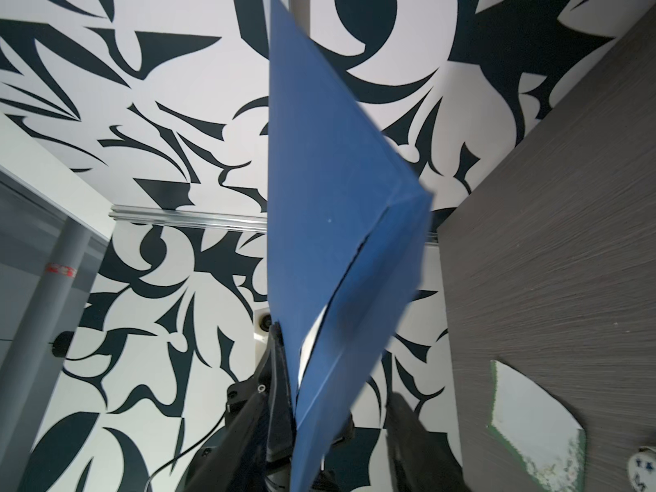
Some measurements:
(1) The surface at (371,92) — depth (inches)?
Solution: 17.4 inches
(2) Depth reading at the surface at (244,133) (inches)?
Solution: 20.9 inches
(3) Okay, the surface at (563,378) versus the surface at (108,342): which one's closer to the camera?
Solution: the surface at (563,378)
(4) Quick one: depth of the surface at (109,98) (inches)?
Solution: 18.8 inches
(5) Depth-wise, which is further back, the surface at (630,20) or the surface at (248,353)?
Solution: the surface at (248,353)
